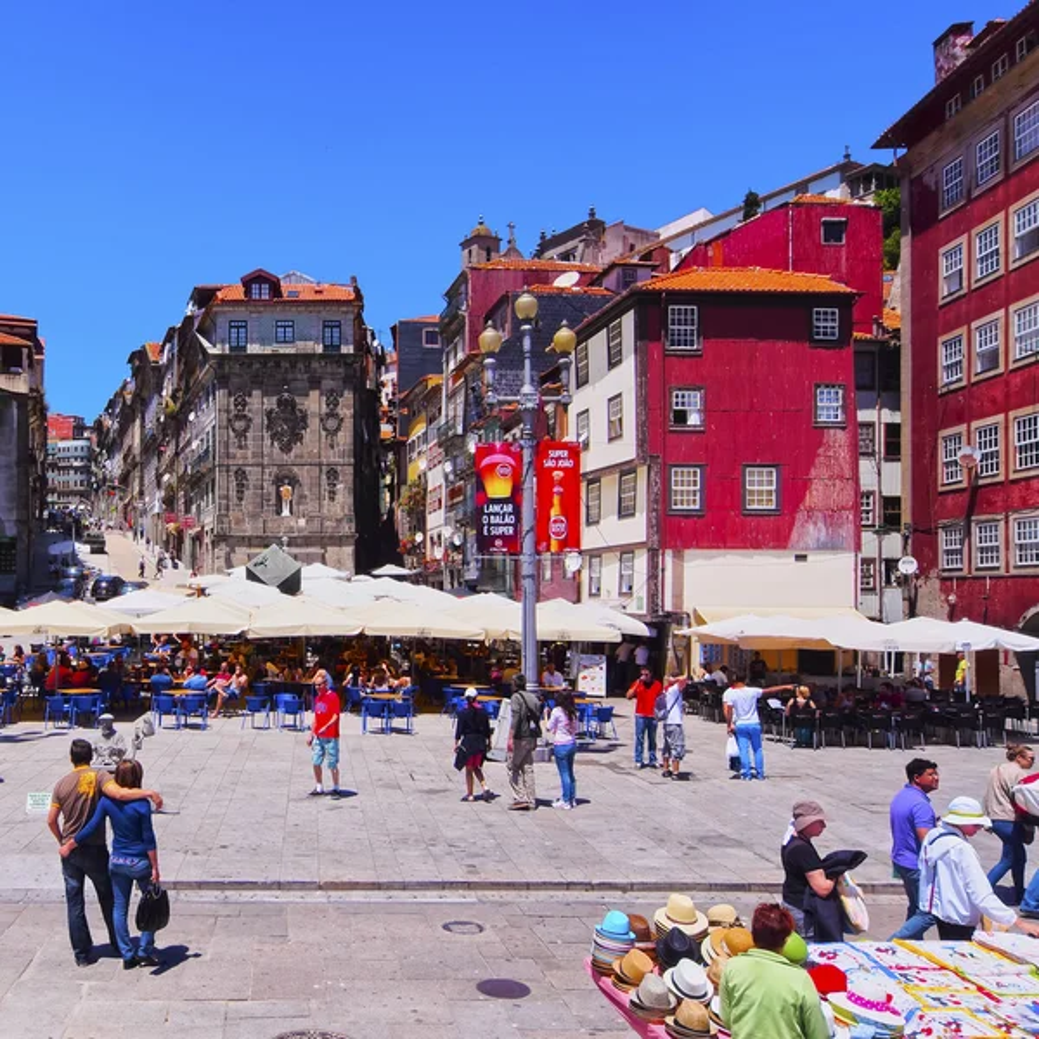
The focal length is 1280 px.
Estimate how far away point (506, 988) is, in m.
9.281
